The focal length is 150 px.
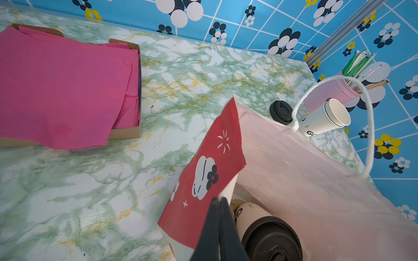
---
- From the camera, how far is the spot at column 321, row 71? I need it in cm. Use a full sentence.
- Seen from the camera, the spot at column 321, row 71 lies at a depth of 79.2 centimetres.
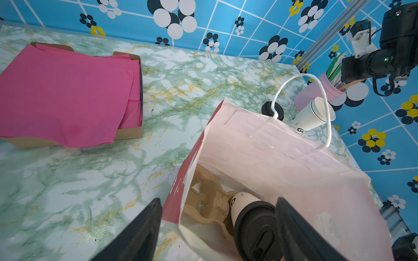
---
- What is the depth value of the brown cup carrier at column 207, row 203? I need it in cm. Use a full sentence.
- Along the camera's viewing axis, the brown cup carrier at column 207, row 203 is 31.7 centimetres out.
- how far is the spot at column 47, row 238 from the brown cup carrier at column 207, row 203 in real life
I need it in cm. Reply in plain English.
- Straight-line distance, the brown cup carrier at column 207, row 203 to the spot at column 47, row 238: 26.4 centimetres.
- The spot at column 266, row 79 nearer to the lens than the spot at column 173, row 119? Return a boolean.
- False
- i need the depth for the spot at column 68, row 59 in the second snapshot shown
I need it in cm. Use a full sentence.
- The spot at column 68, row 59 in the second snapshot shown appears at a camera distance of 33.6 centimetres.
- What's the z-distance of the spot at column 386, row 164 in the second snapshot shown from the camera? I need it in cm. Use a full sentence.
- The spot at column 386, row 164 in the second snapshot shown lies at roughly 59.1 centimetres from the camera.
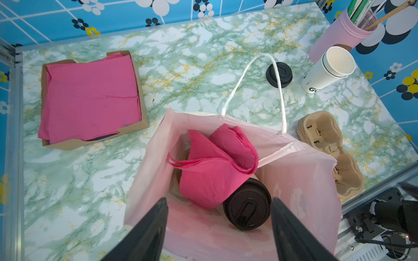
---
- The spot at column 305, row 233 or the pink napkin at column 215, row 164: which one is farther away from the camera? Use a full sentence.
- Comparing the pink napkin at column 215, row 164 and the spot at column 305, row 233, the more distant object is the pink napkin at column 215, row 164.
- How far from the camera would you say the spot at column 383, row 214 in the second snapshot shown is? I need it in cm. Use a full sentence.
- From where the picture was taken, the spot at column 383, row 214 in the second snapshot shown is about 53.9 centimetres away.
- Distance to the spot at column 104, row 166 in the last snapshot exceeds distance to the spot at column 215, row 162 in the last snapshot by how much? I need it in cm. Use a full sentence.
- The spot at column 104, row 166 in the last snapshot is more remote from the camera than the spot at column 215, row 162 in the last snapshot by 17.9 centimetres.
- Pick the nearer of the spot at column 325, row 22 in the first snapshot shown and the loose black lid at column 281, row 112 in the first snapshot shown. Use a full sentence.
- Of the spot at column 325, row 22 in the first snapshot shown and the loose black lid at column 281, row 112 in the first snapshot shown, nearest the camera position is the loose black lid at column 281, row 112 in the first snapshot shown.
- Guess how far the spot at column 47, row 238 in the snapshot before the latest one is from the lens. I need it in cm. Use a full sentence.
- The spot at column 47, row 238 in the snapshot before the latest one is at a depth of 23.7 centimetres.
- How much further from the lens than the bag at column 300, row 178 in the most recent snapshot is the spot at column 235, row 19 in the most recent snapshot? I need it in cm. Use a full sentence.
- The distance from the camera to the spot at column 235, row 19 in the most recent snapshot exceeds that to the bag at column 300, row 178 in the most recent snapshot by 35.5 centimetres.
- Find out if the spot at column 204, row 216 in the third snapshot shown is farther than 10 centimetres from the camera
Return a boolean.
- True
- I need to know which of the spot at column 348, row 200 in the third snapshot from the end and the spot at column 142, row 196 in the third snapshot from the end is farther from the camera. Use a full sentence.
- Given the spot at column 348, row 200 in the third snapshot from the end and the spot at column 142, row 196 in the third snapshot from the end, the farther one from the lens is the spot at column 142, row 196 in the third snapshot from the end.
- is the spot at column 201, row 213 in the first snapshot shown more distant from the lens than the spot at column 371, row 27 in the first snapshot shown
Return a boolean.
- False
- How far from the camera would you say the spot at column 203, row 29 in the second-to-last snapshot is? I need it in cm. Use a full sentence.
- The spot at column 203, row 29 in the second-to-last snapshot has a depth from the camera of 56.3 centimetres.
